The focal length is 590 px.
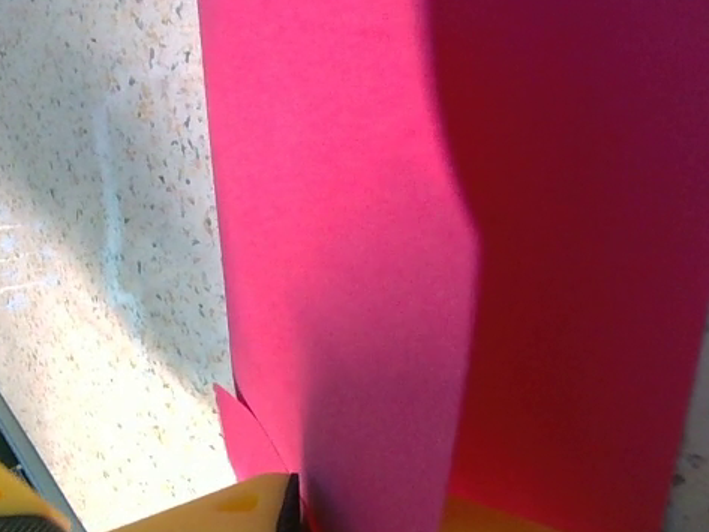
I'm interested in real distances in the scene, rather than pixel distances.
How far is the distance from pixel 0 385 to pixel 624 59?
452 millimetres

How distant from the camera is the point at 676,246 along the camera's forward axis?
2.48 inches

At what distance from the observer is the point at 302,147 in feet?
0.314

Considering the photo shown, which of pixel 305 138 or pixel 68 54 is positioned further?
pixel 68 54

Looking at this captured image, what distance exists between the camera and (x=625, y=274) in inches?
2.60

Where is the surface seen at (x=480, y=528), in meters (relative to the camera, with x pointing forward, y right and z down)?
(0.070, 0.015, 0.031)

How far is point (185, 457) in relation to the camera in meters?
0.180

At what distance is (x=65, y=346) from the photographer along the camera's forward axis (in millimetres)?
253

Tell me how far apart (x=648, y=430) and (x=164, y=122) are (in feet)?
0.401

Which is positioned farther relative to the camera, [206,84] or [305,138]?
[206,84]

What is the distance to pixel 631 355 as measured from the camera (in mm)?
68

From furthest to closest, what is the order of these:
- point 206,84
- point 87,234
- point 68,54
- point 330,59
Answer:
1. point 87,234
2. point 68,54
3. point 206,84
4. point 330,59

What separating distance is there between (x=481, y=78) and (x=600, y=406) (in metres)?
0.042

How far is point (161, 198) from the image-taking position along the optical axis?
15.3cm

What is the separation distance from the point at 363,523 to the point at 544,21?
0.062 meters

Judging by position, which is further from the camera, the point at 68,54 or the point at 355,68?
the point at 68,54

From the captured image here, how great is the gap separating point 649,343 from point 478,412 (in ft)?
0.084

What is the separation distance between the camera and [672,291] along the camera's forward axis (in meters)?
0.064

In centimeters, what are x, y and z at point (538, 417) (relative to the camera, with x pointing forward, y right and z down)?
(7.7, 2.4, 2.0)

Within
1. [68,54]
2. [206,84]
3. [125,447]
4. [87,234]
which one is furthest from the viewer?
[125,447]

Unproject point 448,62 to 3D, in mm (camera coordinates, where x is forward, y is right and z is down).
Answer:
(73, 11, -25)

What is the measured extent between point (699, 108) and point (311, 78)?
0.053 metres

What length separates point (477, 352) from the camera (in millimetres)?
81
